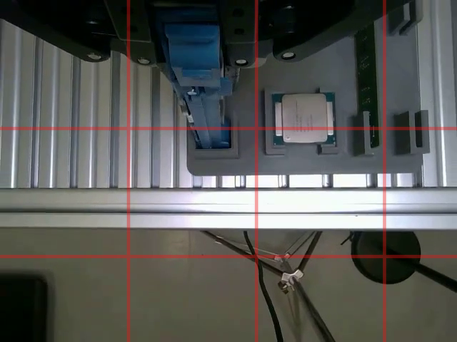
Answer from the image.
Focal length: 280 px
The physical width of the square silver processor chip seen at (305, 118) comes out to 3.8 cm.
